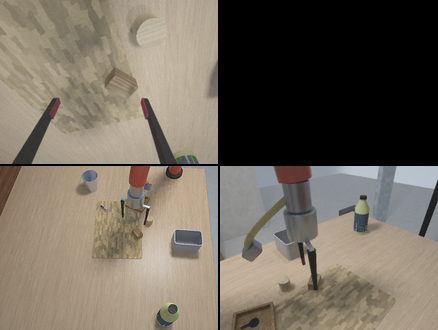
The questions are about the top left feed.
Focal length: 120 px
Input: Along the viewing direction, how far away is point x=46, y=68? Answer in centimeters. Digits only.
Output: 20.7
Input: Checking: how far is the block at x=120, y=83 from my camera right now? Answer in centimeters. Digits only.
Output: 19.0
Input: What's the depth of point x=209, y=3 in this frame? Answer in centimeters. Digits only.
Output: 14.8
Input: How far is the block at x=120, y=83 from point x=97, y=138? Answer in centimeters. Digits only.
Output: 23.9
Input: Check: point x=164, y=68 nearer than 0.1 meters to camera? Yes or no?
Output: no
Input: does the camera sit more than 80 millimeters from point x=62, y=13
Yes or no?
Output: yes
